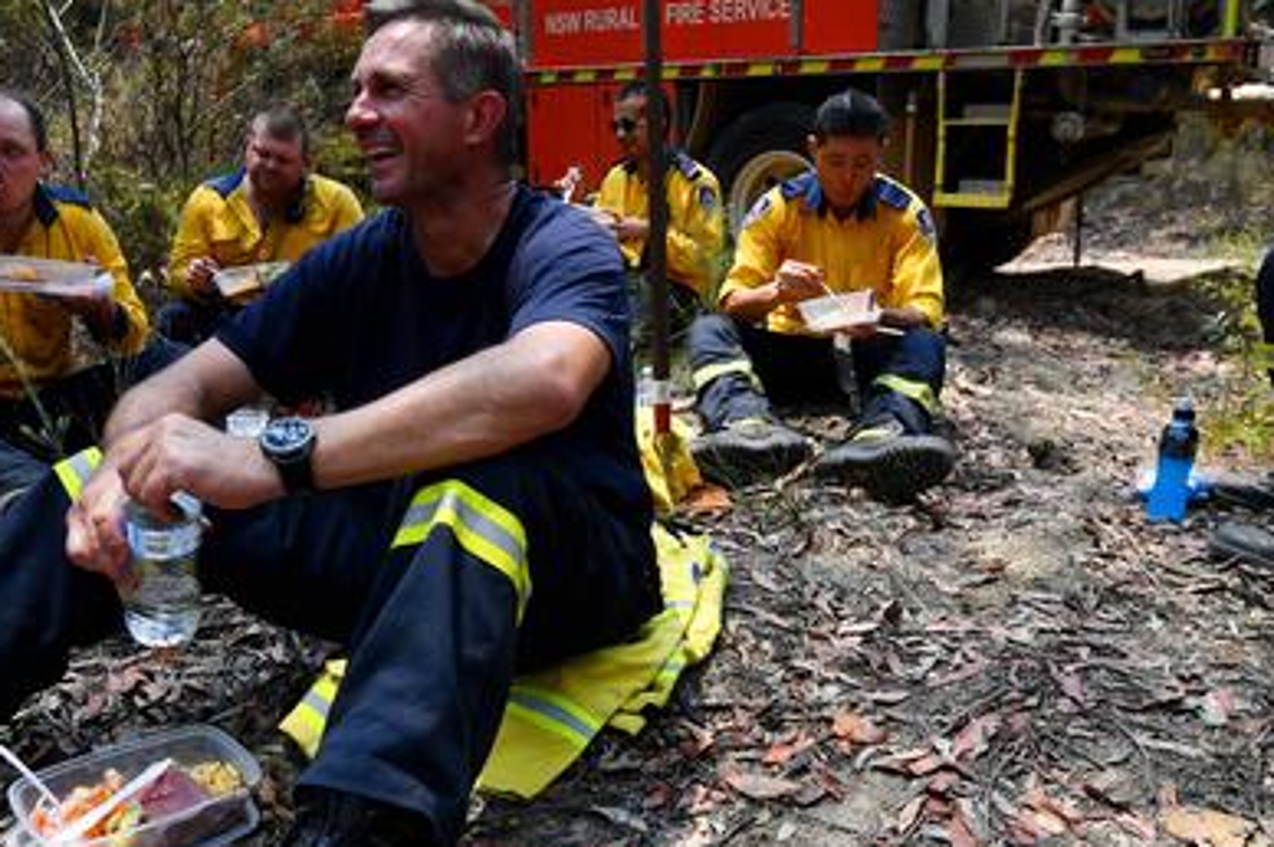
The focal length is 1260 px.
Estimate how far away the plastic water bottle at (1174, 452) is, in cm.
346.5
